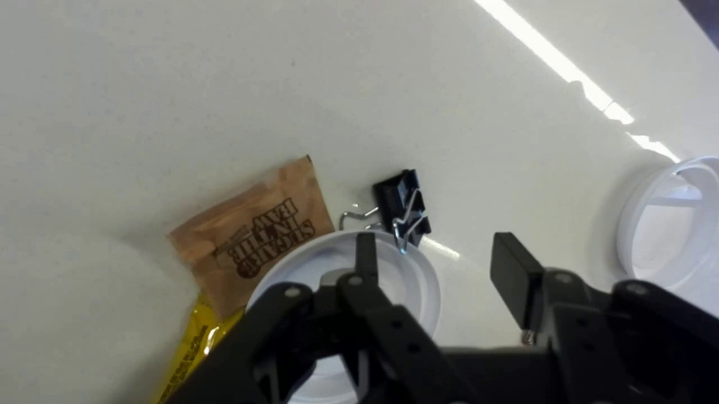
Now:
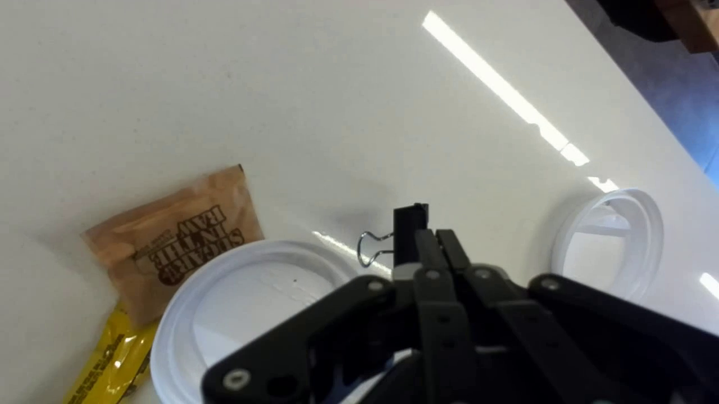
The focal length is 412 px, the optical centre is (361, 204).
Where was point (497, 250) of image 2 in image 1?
[562, 228]
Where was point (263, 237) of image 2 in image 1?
[332, 226]
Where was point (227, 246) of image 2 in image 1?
[299, 237]
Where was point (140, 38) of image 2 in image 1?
[206, 33]
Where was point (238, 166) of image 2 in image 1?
[306, 157]
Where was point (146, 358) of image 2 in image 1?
hidden
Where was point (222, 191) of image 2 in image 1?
[293, 183]
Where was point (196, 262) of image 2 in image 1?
[271, 255]
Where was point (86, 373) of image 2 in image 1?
[177, 364]
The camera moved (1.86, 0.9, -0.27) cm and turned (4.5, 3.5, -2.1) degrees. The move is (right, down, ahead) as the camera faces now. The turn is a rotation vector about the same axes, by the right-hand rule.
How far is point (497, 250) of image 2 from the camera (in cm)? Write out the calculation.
In image 1: (562, 228)
Lens distortion: small
Without the rotation = (562, 228) rotated by (-4.5, -3.5, 2.1) degrees = (532, 266)
Parallax in x = 532 − 497 = 35 px
Pixels from centre = 532 − 361 = 171 px
Depth = (focal length × move right − pixels from centre × move ahead) ÷ parallax = (412 × 1.86 − 171 × (-0.27)) ÷ 35 = (766.32 − (-46.17)) ÷ 35 = 812.49 ÷ 35 = 23.2 cm
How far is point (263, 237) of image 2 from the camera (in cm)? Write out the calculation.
In image 1: (332, 226)
Lens distortion: small
Without the rotation = (332, 226) rotated by (-4.5, -3.5, 2.1) degrees = (305, 257)
Parallax in x = 305 − 263 = 42 px
Pixels from centre = 305 − 361 = -56 px
Depth = (focal length × move right − pixels from centre × move ahead) ÷ parallax = (412 × 1.86 − (-56) × (-0.27)) ÷ 42 = (766.32 − 15.12) ÷ 42 = 751.2 ÷ 42 = 17.9 cm
